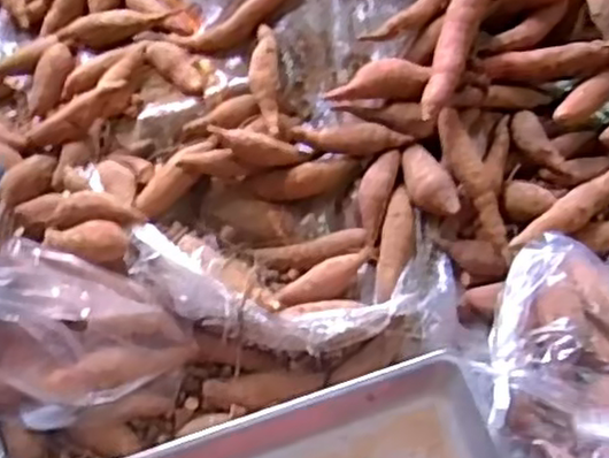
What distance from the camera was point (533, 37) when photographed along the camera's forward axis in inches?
31.19

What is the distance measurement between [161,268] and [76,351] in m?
0.118

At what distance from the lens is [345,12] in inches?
32.21

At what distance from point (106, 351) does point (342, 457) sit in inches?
8.40

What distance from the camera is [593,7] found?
78.3 cm

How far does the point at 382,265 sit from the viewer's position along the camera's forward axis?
72.9 centimetres

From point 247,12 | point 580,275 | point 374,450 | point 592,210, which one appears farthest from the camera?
point 247,12

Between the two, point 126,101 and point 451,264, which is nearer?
point 451,264

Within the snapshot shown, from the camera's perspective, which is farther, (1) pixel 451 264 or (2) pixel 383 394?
(1) pixel 451 264

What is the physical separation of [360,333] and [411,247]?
10.1 centimetres

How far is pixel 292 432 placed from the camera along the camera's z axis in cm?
60.4

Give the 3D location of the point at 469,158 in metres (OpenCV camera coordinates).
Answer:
(0.153, -0.066, 0.736)

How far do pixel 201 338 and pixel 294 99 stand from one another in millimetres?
269

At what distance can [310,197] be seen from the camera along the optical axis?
0.766 metres

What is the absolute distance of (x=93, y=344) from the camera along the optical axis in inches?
24.21

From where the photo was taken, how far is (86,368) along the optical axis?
646 millimetres

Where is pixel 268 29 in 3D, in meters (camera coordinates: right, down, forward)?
(-0.037, -0.202, 0.811)

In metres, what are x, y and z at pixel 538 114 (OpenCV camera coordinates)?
(0.238, -0.116, 0.807)

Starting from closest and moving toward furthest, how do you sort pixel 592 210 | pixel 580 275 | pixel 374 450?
pixel 374 450 → pixel 580 275 → pixel 592 210

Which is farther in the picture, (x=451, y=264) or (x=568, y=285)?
(x=451, y=264)

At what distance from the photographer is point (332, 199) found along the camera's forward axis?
78.0cm

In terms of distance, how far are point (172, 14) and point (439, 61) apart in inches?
12.41

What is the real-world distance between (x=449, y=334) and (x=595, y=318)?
137 mm
